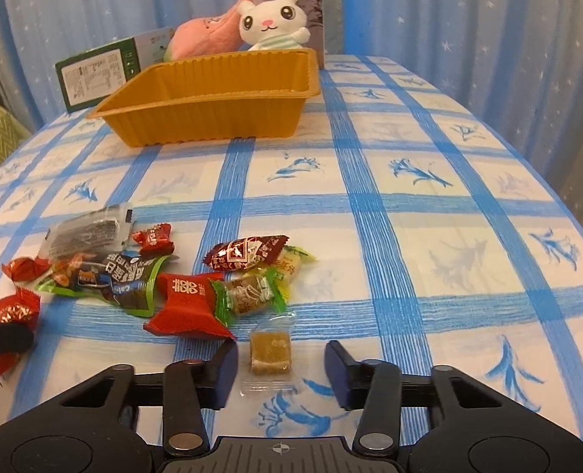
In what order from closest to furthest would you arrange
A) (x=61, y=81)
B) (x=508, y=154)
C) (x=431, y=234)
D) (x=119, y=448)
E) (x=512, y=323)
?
(x=119, y=448), (x=512, y=323), (x=431, y=234), (x=508, y=154), (x=61, y=81)

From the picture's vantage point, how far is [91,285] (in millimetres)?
189

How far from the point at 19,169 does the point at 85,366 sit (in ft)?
1.439

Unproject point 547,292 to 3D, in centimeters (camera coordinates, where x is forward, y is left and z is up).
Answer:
(18.6, -19.3, -3.6)

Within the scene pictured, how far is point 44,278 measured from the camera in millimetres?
194

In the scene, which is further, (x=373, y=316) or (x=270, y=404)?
(x=373, y=316)

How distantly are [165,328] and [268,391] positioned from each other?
0.063m

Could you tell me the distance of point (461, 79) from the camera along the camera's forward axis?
2.312ft

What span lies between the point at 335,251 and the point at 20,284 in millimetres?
266

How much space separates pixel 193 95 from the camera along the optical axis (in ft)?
1.582

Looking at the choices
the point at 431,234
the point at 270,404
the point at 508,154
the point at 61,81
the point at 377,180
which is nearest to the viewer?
the point at 270,404

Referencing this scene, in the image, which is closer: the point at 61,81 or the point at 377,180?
the point at 377,180

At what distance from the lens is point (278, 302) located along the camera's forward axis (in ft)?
0.598

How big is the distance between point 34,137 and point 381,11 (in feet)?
2.821

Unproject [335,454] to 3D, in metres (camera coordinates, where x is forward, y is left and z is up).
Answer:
(0.050, -0.009, -0.040)

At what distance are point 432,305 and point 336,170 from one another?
166 mm

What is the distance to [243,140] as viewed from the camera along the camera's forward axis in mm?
362

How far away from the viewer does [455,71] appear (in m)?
0.701

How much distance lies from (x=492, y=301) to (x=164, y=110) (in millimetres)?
353

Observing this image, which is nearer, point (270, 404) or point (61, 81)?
point (270, 404)

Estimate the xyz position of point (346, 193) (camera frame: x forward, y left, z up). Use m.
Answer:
(0.276, -0.047, 0.037)

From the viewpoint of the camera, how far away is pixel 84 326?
7.14 inches

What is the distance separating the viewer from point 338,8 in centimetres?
67.8
